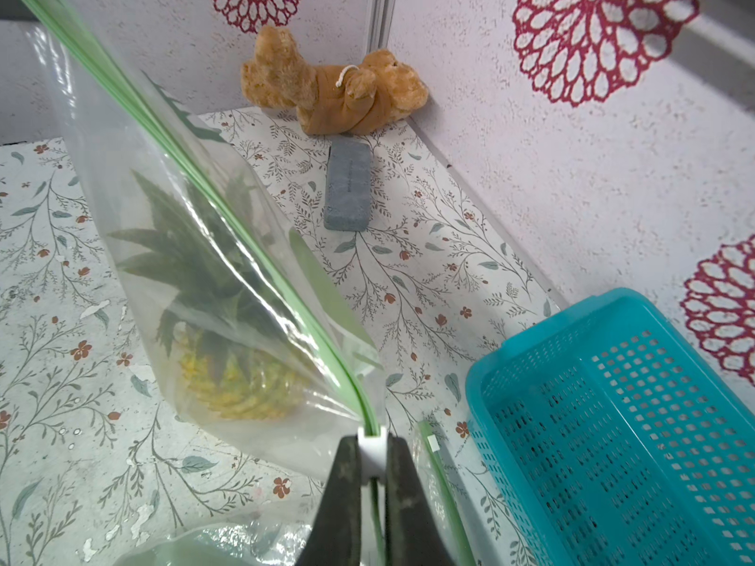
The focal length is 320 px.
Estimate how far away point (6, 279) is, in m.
0.368
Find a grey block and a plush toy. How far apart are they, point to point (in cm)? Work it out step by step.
Grey block: at (347, 201), depth ≈ 47.0 cm
Plush toy: at (354, 99), depth ≈ 49.3 cm
Offset in the image plane ≈ 15.4 cm
Depth offset = 49.3 - 47.0 = 2.3 cm
Distance = sqrt(offset in the image plane^2 + depth offset^2) = sqrt(15.4^2 + 2.3^2) = 15.6 cm
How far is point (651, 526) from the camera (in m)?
0.344
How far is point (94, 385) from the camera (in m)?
0.328
